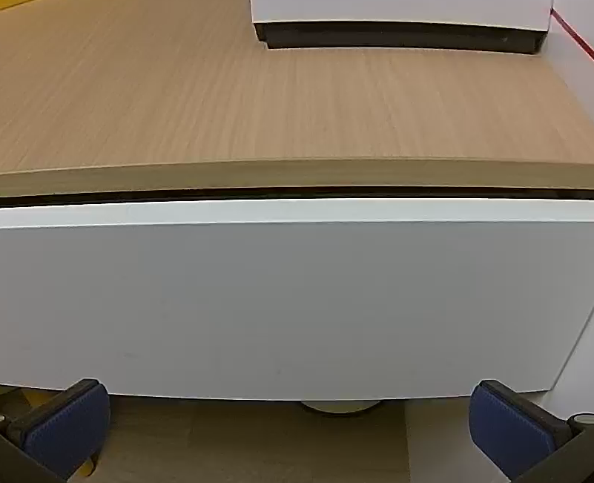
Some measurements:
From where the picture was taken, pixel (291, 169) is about 10.7 inches away.
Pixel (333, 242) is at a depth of 10.8 inches.
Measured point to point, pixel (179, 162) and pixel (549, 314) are 8.8 inches apart.
